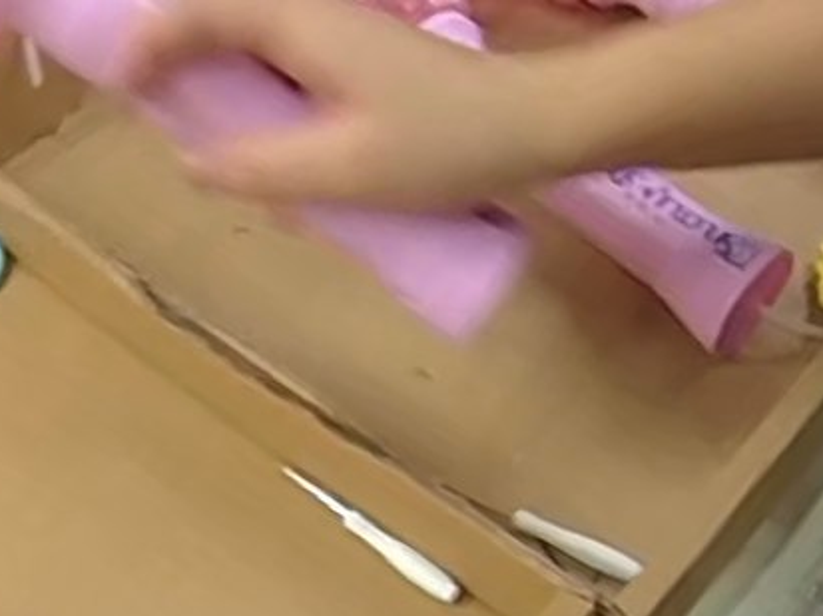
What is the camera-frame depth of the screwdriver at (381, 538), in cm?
48.9
